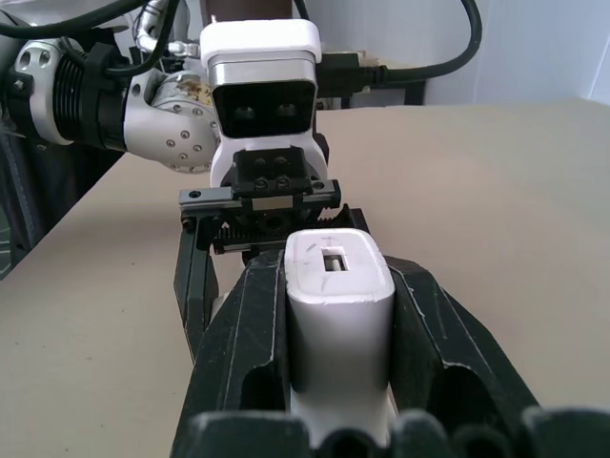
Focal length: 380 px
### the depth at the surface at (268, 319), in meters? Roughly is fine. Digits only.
0.06

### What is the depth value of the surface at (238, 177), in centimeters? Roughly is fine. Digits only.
17

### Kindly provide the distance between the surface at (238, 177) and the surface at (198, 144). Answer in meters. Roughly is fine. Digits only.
0.10

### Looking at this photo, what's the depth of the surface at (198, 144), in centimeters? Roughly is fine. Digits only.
25

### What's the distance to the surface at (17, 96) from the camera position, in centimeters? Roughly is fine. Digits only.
22

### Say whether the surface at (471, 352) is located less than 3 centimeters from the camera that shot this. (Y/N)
N.

